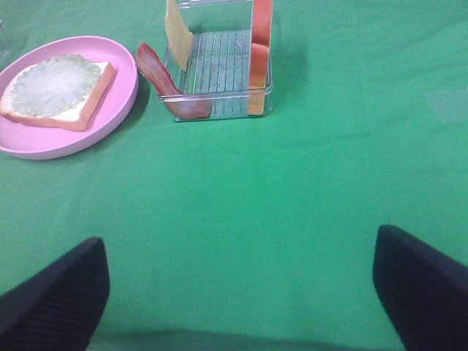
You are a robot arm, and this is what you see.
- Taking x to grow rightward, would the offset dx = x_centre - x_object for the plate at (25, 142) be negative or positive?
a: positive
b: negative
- a
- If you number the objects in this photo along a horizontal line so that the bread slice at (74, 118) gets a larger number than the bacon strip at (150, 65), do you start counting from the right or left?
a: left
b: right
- b
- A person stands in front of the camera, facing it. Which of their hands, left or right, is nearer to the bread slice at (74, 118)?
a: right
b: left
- a
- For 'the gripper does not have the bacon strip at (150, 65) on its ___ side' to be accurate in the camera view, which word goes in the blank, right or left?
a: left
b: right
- b
